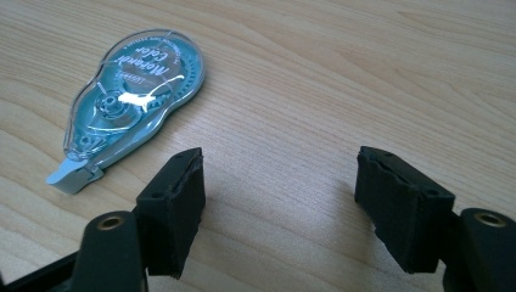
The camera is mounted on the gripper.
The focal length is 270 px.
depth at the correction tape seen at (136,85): 12 cm
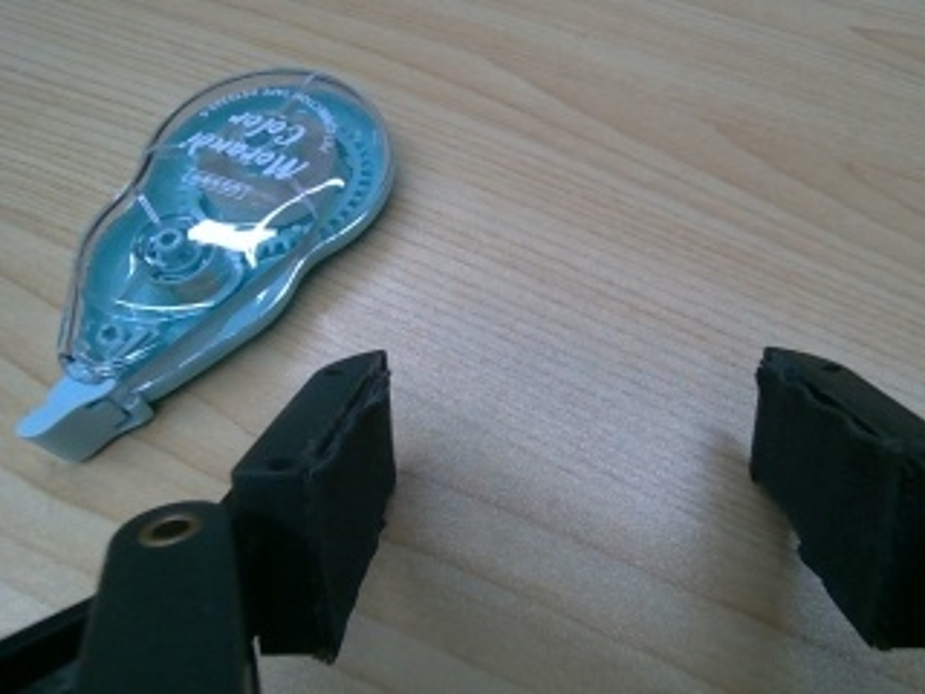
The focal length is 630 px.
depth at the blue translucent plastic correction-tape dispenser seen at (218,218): 12 cm
